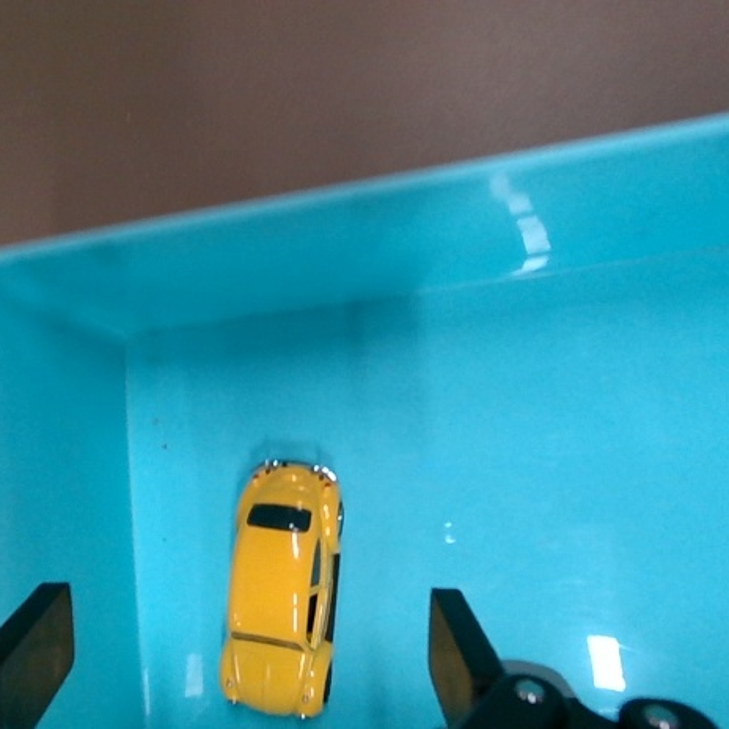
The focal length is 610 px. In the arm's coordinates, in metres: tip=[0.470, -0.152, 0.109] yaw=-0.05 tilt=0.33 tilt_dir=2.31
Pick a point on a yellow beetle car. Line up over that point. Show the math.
Yellow beetle car: pixel (289, 514)
Spot straight below the gripper: (323, 544)
Offset right in the image ≈ -0.014 m
Offset up in the image ≈ 0.013 m
Image right, in the arm's axes = (cos(yaw), sin(yaw)) = (cos(-0.05), sin(-0.05)) = (0.999, -0.050)
Image up, in the arm's axes = (-sin(yaw), cos(yaw)) = (0.050, 0.999)
Move = offset right × image right + offset up × image up = -0.014 × (0.999, -0.050) + 0.013 × (0.050, 0.999) = (-0.013, 0.014) m
Target = tip + move = (0.470, -0.152) + (-0.013, 0.014) = (0.457, -0.138) m
Length of the move = √((-0.013)² + 0.014²) = 0.019 m
Lined up before moving (within 0.02 m)? 0.019 < 0.02, so yes
